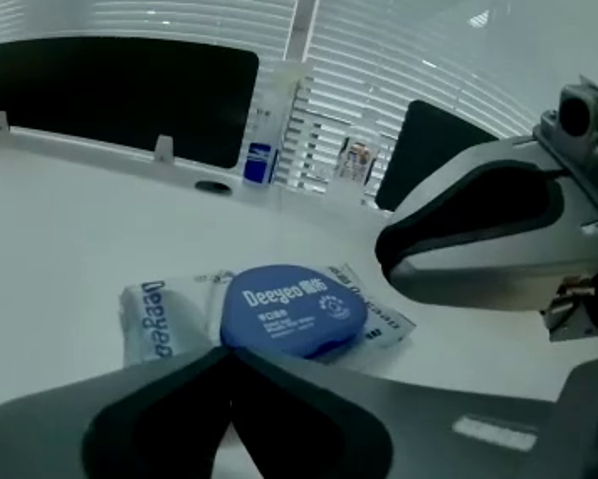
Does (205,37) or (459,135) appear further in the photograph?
(459,135)

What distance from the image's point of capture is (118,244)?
0.664ft

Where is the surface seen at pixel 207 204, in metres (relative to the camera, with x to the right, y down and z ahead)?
(-0.133, -0.052, 0.351)

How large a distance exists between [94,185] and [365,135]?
0.440m

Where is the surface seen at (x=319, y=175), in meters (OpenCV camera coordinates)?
(0.045, -0.129, 0.516)

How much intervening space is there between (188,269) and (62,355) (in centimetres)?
12.7

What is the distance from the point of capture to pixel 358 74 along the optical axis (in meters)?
0.463

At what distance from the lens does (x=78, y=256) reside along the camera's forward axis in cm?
16.6

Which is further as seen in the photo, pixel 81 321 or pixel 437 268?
pixel 81 321

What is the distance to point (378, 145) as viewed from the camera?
0.420m

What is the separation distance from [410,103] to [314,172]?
23.8cm

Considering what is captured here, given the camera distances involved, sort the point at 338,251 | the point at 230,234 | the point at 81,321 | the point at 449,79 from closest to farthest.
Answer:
the point at 81,321 < the point at 230,234 < the point at 338,251 < the point at 449,79

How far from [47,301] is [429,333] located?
1.097 feet

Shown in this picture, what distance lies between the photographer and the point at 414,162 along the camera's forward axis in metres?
0.511

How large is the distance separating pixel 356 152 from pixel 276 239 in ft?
0.712

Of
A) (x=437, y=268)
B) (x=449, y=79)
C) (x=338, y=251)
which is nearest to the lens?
(x=437, y=268)

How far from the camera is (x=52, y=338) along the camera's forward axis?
0.334ft

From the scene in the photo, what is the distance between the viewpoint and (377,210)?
562mm

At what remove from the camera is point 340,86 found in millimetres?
470

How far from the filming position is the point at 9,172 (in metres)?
0.225

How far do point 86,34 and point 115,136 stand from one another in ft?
0.905

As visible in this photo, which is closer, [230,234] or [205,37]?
[230,234]

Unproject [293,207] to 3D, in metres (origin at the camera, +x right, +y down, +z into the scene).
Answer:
(-0.009, -0.055, 0.439)
